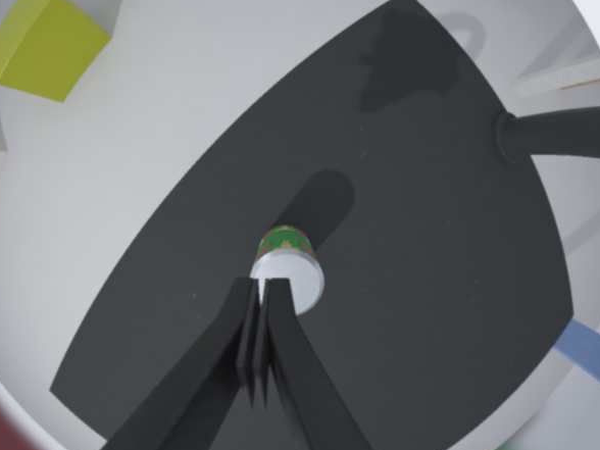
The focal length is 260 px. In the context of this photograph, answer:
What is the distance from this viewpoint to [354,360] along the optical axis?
1.250 ft

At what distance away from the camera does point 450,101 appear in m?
0.320

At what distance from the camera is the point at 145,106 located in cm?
101.3

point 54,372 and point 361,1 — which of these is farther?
point 54,372

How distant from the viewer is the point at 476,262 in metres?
0.369

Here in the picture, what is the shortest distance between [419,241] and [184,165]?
3.467ft

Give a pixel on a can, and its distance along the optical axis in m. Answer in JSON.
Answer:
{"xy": [290, 265], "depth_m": 0.217}

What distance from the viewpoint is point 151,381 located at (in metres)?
0.366

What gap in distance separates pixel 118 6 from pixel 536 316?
7.527 feet

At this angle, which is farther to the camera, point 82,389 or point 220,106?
point 220,106

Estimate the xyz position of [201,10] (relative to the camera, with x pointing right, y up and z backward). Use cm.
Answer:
(-50.3, 110.4, -94.0)

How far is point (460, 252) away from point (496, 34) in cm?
184.3

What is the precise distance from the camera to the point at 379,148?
1.070 ft

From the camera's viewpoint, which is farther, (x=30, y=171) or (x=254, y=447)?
(x=30, y=171)

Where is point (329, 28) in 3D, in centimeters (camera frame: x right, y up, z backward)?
(14.9, 96.8, -101.1)

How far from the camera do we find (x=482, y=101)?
323 millimetres

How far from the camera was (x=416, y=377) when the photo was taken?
0.402 meters

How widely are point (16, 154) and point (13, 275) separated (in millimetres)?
925
